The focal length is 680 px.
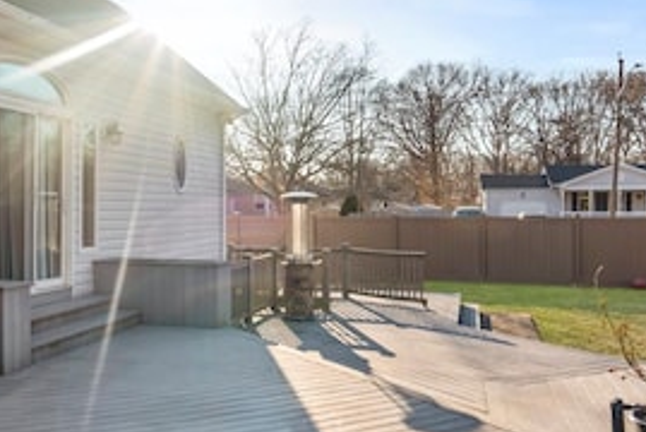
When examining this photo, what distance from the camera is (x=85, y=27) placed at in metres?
7.27

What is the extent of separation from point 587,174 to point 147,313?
2510 cm

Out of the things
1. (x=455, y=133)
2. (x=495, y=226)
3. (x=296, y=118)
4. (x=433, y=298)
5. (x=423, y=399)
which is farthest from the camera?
(x=455, y=133)

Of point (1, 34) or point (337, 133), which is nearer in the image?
point (1, 34)

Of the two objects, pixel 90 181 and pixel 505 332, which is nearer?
pixel 90 181

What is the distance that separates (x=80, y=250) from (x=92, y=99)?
6.19ft

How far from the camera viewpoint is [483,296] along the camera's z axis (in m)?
16.0

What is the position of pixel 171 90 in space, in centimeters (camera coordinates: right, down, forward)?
(-234, -192, 1019)

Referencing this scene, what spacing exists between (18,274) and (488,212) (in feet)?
83.2

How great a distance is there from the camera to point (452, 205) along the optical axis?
35726 mm

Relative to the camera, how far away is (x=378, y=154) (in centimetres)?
3295

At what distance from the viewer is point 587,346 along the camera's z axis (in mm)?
9614

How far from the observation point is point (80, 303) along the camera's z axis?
7.28 metres

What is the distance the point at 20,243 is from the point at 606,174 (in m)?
26.7

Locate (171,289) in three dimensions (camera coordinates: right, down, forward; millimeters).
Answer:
(-1886, 897, 8190)

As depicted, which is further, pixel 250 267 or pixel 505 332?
pixel 505 332

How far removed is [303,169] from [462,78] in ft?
39.9

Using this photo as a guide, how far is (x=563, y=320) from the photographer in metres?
12.2

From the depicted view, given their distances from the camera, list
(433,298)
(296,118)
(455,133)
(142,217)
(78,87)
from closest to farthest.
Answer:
1. (78,87)
2. (142,217)
3. (433,298)
4. (296,118)
5. (455,133)

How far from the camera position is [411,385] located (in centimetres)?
576

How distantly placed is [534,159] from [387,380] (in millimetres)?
32689

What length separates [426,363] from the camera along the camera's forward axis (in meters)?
6.83

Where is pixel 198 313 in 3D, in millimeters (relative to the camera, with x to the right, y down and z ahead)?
(-1551, 1181, 8158)
